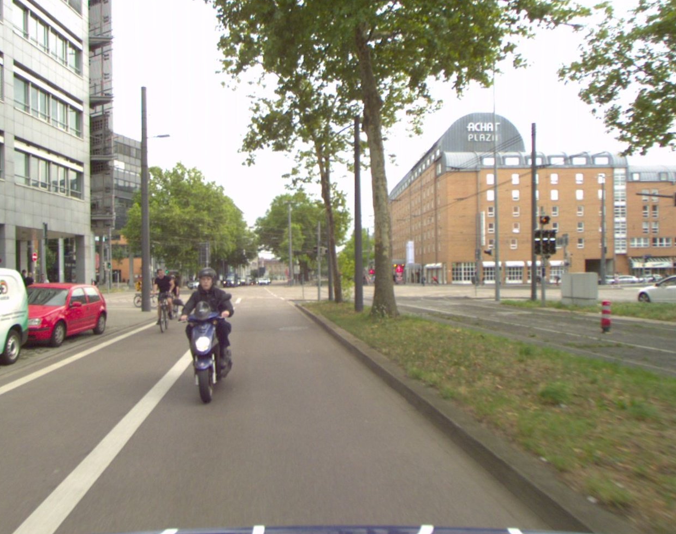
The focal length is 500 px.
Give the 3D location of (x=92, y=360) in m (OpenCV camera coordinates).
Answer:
(-5.17, 1.94, 9.60)

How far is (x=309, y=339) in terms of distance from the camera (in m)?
12.1

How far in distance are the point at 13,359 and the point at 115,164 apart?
20508mm

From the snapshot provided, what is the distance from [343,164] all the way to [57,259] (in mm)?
65653

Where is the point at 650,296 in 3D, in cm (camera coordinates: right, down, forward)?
(1371, 139, 2514)

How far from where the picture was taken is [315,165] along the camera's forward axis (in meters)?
23.8

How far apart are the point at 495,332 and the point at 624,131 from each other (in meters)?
11.3

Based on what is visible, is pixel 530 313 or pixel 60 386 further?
pixel 530 313

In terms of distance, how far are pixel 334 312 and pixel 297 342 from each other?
6.75 meters

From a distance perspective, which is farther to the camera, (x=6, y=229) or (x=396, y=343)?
(x=6, y=229)

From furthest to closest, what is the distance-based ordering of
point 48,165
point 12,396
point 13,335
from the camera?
point 48,165
point 13,335
point 12,396

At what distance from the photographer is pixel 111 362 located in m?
9.33

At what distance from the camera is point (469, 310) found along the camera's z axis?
23259 millimetres

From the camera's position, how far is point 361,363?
8.52 meters

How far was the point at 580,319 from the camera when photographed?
18902mm

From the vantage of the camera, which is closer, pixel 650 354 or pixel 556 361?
pixel 556 361

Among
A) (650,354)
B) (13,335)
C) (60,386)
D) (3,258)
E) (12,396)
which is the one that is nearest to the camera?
(12,396)

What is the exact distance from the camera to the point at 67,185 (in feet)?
76.5

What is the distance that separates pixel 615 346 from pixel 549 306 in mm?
12897

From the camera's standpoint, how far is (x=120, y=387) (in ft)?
23.6

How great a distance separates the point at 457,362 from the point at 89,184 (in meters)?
23.4

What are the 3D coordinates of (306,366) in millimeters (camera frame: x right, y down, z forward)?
(-645, 1774, 8871)

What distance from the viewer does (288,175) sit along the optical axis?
2476 centimetres
